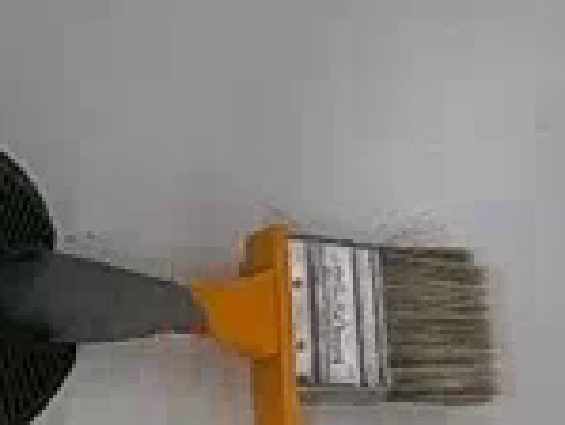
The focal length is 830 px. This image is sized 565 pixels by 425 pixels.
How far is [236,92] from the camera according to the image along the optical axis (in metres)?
0.269

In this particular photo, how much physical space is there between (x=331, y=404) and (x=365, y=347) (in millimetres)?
23

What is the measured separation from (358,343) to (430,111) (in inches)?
4.21

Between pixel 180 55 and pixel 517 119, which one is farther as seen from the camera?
pixel 517 119

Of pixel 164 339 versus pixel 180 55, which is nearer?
pixel 164 339

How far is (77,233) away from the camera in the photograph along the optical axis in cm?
22.8

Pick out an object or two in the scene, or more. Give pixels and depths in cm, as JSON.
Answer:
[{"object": "brush", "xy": [339, 313], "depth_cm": 24.8}]

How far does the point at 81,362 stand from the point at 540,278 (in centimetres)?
19.2

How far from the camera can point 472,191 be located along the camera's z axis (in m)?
0.317

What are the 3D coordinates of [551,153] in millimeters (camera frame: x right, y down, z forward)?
(115, -25, 350)

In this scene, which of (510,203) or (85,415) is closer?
(85,415)

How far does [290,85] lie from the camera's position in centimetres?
28.1

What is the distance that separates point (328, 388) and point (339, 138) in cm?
9.0

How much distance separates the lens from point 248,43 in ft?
0.905

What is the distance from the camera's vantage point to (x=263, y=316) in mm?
235

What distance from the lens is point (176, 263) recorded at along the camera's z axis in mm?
242

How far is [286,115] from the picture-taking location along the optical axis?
27.7cm

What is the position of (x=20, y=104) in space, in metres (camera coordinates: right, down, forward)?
(-0.070, -0.029, 0.229)
